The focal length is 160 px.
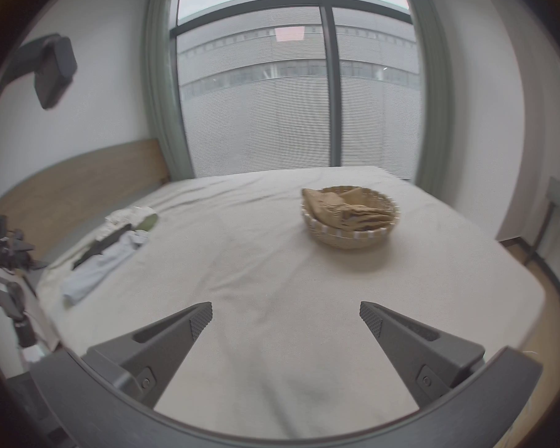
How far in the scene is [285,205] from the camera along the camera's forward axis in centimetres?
63.3

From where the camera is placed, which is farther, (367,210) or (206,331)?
(367,210)

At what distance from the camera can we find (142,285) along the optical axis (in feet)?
1.055

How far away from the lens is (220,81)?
1.086m

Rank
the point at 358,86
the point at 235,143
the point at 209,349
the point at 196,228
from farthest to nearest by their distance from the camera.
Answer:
the point at 235,143 > the point at 358,86 > the point at 196,228 > the point at 209,349

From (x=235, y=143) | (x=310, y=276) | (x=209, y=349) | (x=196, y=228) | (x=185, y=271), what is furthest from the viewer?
(x=235, y=143)

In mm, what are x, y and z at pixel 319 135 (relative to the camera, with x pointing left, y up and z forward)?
(-347, 787, 1298)

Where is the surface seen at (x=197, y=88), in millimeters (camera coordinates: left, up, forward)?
(777, 1256, 1111)

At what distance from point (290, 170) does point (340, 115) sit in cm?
62.7

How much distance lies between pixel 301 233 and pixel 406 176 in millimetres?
1488

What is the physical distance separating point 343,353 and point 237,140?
1590 millimetres

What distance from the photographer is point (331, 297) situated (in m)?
0.263

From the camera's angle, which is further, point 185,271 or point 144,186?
point 144,186

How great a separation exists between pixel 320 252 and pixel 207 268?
28.0 centimetres

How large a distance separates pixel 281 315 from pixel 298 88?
1574mm

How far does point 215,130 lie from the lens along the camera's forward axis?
1.312 meters

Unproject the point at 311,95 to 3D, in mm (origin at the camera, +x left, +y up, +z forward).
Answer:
(-263, 1099, 1134)

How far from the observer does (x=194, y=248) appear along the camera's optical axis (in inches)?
17.53

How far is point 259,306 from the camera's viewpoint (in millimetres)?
265

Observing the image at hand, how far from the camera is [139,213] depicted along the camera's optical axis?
62.8cm

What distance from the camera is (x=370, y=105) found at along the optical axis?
1028 millimetres

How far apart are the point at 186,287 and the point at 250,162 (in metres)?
1.337
